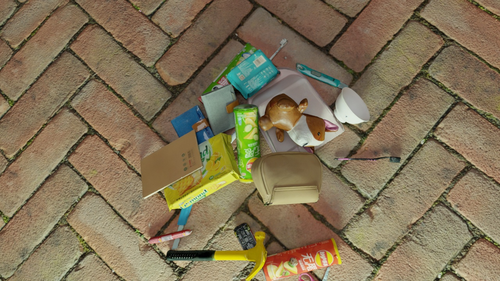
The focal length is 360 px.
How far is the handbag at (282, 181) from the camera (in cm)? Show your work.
Edges: (251, 173), (322, 173)
Physical size parallel to the image plane: about 20.0 cm
Apparent size = 322 - 251 = 71 px
Depth = focal length * physical size / apparent size = 360 * 20.0 / 71 = 101.4 cm
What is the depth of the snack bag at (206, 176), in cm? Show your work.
Edges: (163, 191), (233, 153)
Physical size parallel to the image plane: about 23.3 cm
Apparent size = sqrt((233 - 163)^2 + (191 - 153)^2) = 80 px
Depth = focal length * physical size / apparent size = 360 * 23.3 / 80 = 104.8 cm
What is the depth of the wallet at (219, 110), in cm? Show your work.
Edges: (215, 89), (228, 130)
Physical size parallel to the image plane: about 12.7 cm
Apparent size = sqrt((228 - 215)^2 + (130 - 89)^2) = 43 px
Depth = focal length * physical size / apparent size = 360 * 12.7 / 43 = 106.3 cm
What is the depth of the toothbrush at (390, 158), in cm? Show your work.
Edges: (335, 158), (400, 161)
Physical size parallel to the image plane: about 19.1 cm
Apparent size = sqrt((400 - 335)^2 + (161 - 158)^2) = 65 px
Depth = focal length * physical size / apparent size = 360 * 19.1 / 65 = 105.8 cm
